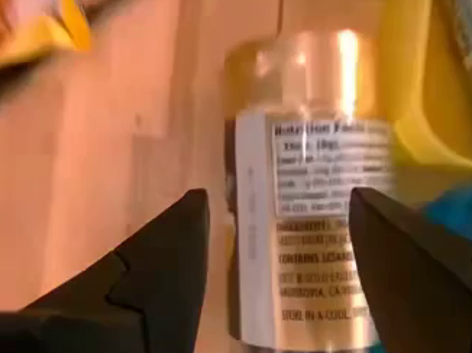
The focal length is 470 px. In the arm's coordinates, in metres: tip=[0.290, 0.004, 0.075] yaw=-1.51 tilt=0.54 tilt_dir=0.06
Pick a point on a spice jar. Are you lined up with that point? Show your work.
Spice jar: pixel (309, 217)
Going straight down, the gripper lands at: (279, 216)
Gap right in the picture ≈ 0.008 m
Gap up in the picture ≈ 0.000 m
Picture right, in the arm's axes = (cos(yaw), sin(yaw)) = (cos(-1.51), sin(-1.51)) = (0.061, -0.998)
Picture up, in the arm's axes = (-sin(yaw), cos(yaw)) = (0.998, 0.061)
Move = gap right × picture right + gap up × picture up = 0.008 × (0.061, -0.998) + 0.000 × (0.998, 0.061) = (0.000, -0.008) m
Target = tip + move = (0.290, 0.004) + (0.000, -0.008) = (0.290, -0.004) m
Length of the move = √(0.000² + (-0.008)²) = 0.008 m
Lined up (within 0.02 m)? 0.008 < 0.02, so yes
